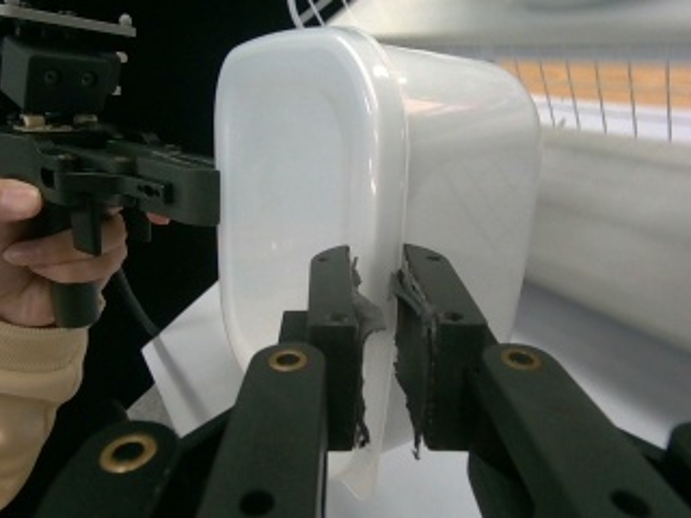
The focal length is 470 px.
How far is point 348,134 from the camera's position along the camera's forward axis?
11.2 centimetres

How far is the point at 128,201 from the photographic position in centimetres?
19.9

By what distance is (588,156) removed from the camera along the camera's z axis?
388mm

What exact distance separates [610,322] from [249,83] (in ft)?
0.884

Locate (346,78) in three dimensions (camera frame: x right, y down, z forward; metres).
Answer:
(0.000, -0.042, 0.108)

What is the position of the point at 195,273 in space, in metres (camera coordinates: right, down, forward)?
(-0.407, 0.038, 1.265)

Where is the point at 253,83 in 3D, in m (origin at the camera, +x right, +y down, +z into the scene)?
(-0.033, -0.064, 0.168)

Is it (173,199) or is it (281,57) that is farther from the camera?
(173,199)

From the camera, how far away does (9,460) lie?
30.1 centimetres

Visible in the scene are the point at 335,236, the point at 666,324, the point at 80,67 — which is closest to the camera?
the point at 335,236

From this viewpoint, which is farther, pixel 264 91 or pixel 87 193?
pixel 87 193

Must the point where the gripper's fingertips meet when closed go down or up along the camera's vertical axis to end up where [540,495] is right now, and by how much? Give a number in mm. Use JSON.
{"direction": "down", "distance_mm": 19}

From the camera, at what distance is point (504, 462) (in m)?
0.066

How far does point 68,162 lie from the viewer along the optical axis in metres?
0.189

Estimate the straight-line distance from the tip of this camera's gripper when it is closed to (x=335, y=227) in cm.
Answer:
3.0

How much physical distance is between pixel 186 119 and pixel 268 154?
1023 millimetres

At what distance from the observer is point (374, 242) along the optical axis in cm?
10.2

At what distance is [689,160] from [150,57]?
1.007 meters

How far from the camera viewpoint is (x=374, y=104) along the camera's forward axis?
0.327 feet

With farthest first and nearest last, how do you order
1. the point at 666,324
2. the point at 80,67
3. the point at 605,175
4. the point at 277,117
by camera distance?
the point at 605,175
the point at 666,324
the point at 80,67
the point at 277,117

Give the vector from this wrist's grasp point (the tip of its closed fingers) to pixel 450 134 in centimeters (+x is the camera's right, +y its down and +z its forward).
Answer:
(2.1, -3.9, 1.1)

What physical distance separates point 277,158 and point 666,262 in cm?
26.5

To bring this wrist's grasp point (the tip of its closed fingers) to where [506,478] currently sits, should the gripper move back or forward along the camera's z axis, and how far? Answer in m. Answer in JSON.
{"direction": "back", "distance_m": 0.047}

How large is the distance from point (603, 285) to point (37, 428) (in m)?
0.386

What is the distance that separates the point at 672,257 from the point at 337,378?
30.5 cm

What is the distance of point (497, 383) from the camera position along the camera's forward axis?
6.5 cm

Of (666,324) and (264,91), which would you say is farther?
(666,324)
